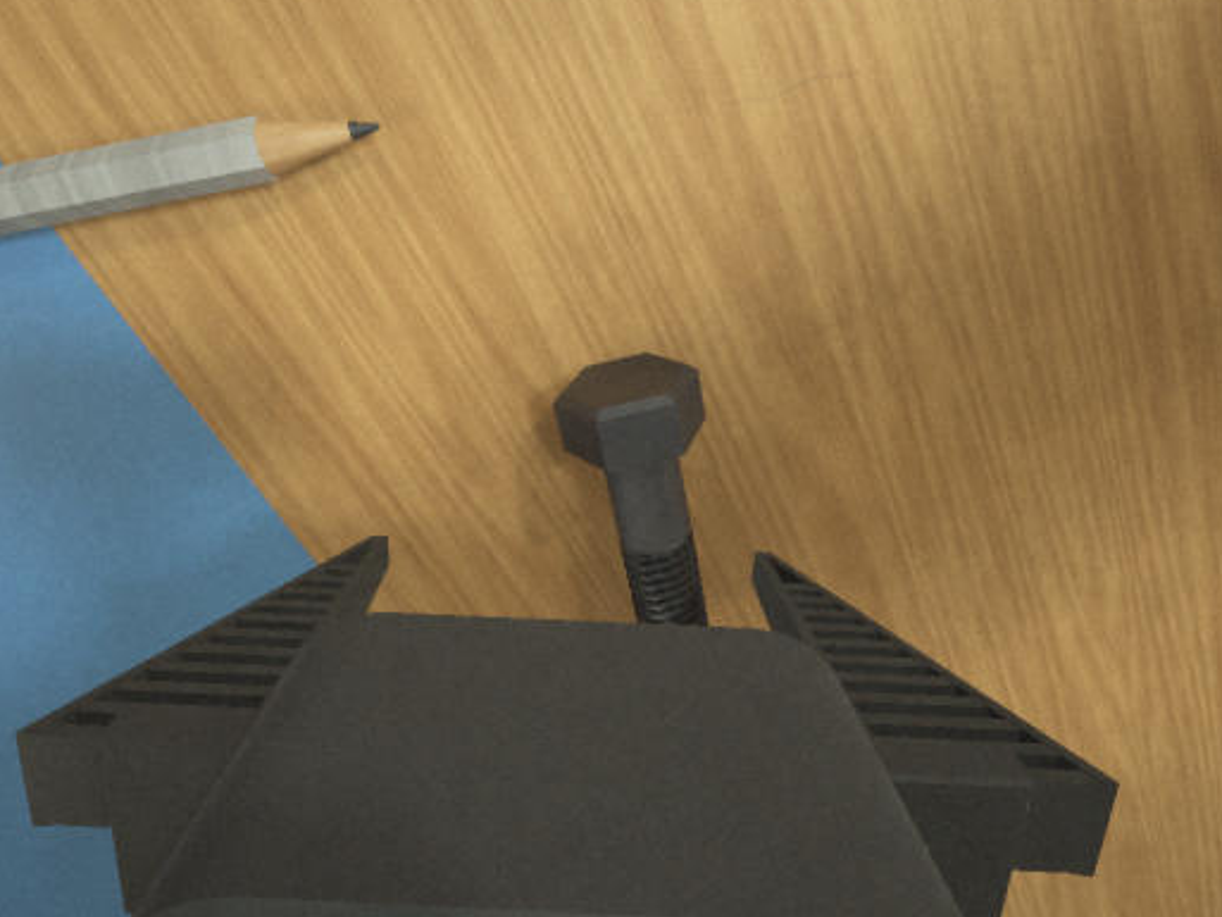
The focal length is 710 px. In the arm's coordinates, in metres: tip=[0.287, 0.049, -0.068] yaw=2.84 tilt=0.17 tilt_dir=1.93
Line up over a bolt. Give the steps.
Bolt: at (649, 496)
Where the gripper would land: (560, 483)
Error right in the picture ≈ 0.015 m
Error up in the picture ≈ 0.008 m
Picture right, in the arm's axes = (cos(yaw), sin(yaw)) = (cos(2.84), sin(2.84)) = (-0.955, 0.297)
Picture up, in the arm's axes = (-sin(yaw), cos(yaw)) = (-0.297, -0.955)
Move = error right · picture right + error up · picture up = 0.015 · (-0.955, 0.297) + 0.008 · (-0.297, -0.955) = (-0.017, -0.003) m
Target = tip + move = (0.287, 0.049) + (-0.017, -0.003) = (0.270, 0.046) m
Distance to move = √((-0.017)² + (-0.003)²) = 0.017 m
Already lined up (within 0.02 m)? 0.017 < 0.02, so yes
